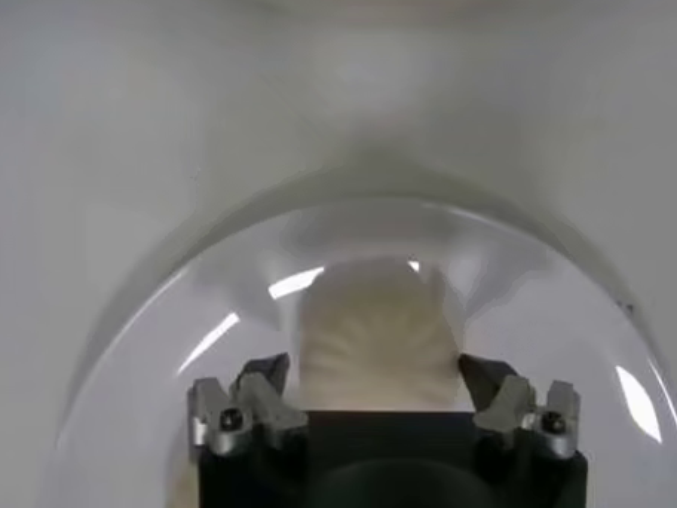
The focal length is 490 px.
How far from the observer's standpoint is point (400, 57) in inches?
10.14

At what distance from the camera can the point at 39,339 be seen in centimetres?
24.5

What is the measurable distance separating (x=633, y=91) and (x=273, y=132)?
0.199 m

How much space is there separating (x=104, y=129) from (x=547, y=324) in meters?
0.247

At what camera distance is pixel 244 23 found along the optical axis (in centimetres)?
25.5

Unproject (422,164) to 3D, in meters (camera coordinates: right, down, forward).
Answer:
(0.045, -0.048, 0.256)

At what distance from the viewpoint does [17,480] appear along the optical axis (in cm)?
24.2

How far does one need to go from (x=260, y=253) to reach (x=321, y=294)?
1.41 inches

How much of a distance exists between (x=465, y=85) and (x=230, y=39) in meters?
0.127

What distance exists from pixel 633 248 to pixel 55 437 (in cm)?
31.5

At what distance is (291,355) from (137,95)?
0.508ft

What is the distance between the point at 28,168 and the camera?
0.249 m

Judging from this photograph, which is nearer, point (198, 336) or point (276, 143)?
point (198, 336)

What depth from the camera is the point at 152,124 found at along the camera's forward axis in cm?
25.2

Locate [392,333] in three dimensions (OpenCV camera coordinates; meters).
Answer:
(0.027, 0.039, 0.239)

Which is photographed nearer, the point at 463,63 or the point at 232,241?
the point at 232,241

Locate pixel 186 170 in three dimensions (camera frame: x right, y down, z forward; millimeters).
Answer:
(-78, -43, 251)

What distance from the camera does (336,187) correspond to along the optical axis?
25.4 centimetres

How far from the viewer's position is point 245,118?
25.3 centimetres

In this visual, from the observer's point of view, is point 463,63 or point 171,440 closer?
point 171,440

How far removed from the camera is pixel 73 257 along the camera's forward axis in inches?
9.74
